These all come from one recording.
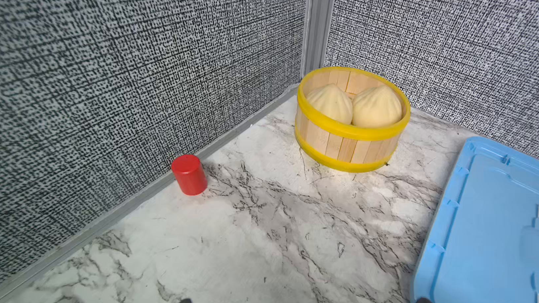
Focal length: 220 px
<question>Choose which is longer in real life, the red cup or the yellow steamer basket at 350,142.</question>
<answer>yellow steamer basket</answer>
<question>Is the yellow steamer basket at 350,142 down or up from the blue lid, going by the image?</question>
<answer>up</answer>
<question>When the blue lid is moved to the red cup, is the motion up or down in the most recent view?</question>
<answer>up</answer>
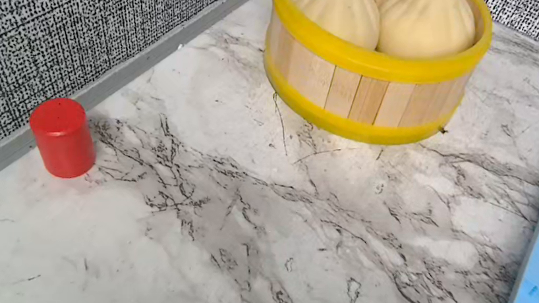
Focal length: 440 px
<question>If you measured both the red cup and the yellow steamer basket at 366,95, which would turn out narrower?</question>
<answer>red cup</answer>
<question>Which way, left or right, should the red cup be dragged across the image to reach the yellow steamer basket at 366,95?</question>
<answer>right</answer>
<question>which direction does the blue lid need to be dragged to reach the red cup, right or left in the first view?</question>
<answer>left</answer>
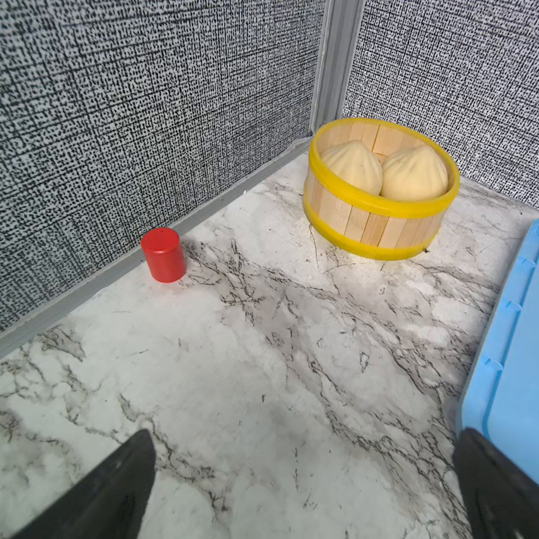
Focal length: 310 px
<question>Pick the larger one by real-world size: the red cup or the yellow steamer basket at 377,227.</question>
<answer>yellow steamer basket</answer>
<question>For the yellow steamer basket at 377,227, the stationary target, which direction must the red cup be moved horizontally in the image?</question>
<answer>right</answer>
